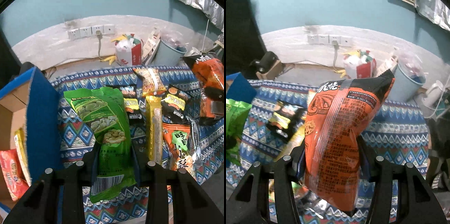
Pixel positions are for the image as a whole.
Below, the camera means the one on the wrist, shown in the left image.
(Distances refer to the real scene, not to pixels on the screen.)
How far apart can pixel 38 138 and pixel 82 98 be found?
10.9cm

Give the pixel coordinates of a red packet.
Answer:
(12, 170)

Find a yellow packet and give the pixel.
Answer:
(19, 147)

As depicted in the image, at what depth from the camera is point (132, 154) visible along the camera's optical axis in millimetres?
95

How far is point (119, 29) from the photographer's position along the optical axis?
1.996ft

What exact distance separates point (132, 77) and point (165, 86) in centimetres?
11.2

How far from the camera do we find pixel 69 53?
73.3cm

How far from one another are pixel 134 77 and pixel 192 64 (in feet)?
0.576

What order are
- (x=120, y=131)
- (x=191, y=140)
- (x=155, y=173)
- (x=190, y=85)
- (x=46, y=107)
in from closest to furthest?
(x=155, y=173)
(x=120, y=131)
(x=46, y=107)
(x=191, y=140)
(x=190, y=85)

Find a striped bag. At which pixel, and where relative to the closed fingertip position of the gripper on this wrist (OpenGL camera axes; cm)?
[151, 82], offset (9.8, 11.5, -12.0)

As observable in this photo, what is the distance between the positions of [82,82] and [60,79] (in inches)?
3.00

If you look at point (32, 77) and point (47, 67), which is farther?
point (47, 67)

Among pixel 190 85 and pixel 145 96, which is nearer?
pixel 145 96

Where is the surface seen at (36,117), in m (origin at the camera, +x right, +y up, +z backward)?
(-0.127, -0.008, -0.143)

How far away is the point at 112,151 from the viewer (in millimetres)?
92

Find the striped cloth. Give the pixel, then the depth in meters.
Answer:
[74,130], 0.223 meters

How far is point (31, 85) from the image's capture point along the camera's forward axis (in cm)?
14.3

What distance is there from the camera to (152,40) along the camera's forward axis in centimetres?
64.3

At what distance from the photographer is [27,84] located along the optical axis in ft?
0.632

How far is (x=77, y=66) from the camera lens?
2.701ft

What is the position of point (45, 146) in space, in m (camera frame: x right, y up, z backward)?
(-0.116, -0.059, -0.150)

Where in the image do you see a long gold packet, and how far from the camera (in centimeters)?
[155, 129], 21.4 centimeters
